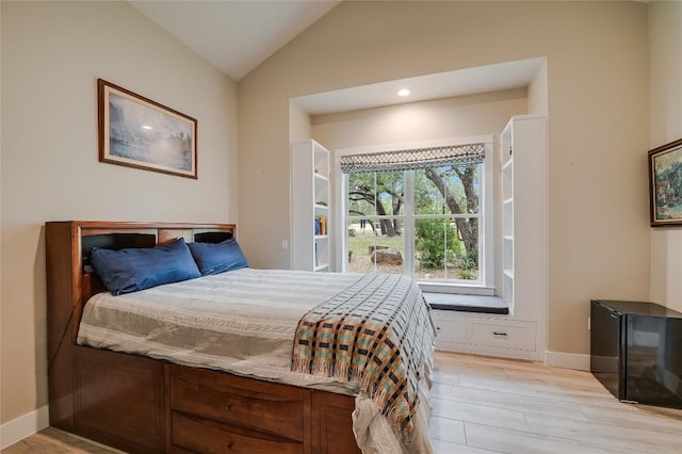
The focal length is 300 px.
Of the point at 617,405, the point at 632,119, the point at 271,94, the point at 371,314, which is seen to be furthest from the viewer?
the point at 271,94

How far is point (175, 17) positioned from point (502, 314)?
13.4ft

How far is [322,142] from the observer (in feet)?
13.3

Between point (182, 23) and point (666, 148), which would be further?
point (182, 23)

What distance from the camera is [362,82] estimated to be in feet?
10.5

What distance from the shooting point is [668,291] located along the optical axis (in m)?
2.30

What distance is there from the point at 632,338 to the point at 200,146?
13.3ft

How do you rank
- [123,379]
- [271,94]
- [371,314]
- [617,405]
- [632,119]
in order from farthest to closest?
[271,94], [632,119], [617,405], [123,379], [371,314]

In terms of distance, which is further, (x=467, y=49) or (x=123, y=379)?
(x=467, y=49)

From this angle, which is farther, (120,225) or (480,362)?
(480,362)

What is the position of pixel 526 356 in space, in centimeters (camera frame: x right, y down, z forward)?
(173, 120, 278)

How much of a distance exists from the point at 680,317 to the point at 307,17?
416 centimetres

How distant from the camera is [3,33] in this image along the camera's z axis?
5.72 ft

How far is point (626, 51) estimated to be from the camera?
2.53 metres

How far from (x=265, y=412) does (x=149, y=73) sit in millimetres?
2883

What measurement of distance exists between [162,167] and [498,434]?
3.25 meters

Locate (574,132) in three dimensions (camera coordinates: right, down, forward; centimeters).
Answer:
(206, -83, 264)

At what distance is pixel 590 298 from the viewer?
8.57 feet

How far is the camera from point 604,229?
2584mm

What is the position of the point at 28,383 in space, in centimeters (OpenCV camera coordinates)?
(-193, 96, 185)

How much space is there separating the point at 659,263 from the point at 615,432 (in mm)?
1438

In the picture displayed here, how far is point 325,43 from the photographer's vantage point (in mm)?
3365

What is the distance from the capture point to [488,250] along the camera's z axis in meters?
3.43
